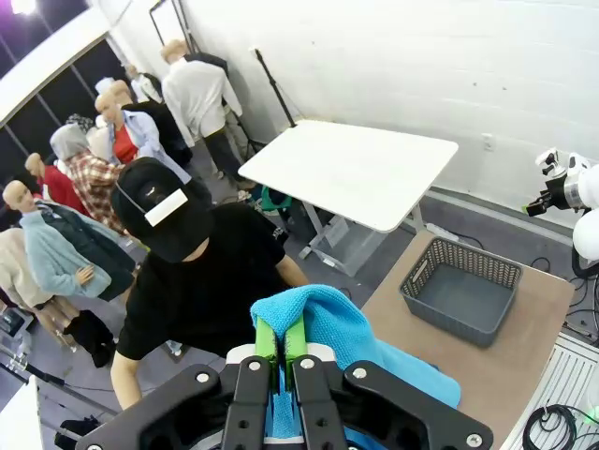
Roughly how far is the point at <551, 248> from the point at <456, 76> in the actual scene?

122.0cm

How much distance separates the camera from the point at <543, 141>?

147.3cm

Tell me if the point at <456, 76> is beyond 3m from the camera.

no

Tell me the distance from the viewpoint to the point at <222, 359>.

219.3cm

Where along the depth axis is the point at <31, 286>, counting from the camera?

209.5cm

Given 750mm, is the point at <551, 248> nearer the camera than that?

no

